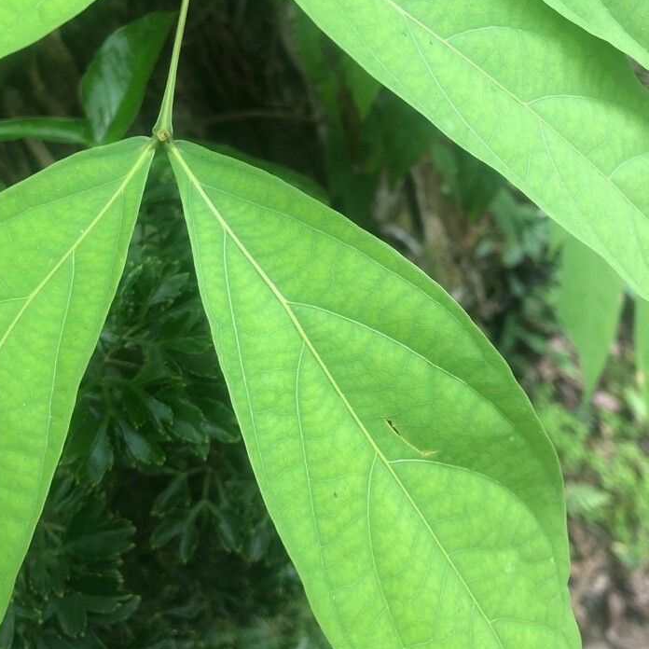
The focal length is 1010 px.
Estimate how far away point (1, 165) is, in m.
0.400
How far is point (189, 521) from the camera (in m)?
0.334
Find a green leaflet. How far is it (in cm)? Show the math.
Pixel: (588, 306)
Endpoints: (574, 238), (590, 393)
Apparent span = √((590 − 574)² + (393 − 238)²) = 156 px
Physical span ≈ 6.5 cm
Distance = focal length × physical span ÷ apparent span = 1010 × 6.5 ÷ 156 = 42.1 cm
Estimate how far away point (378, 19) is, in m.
0.251
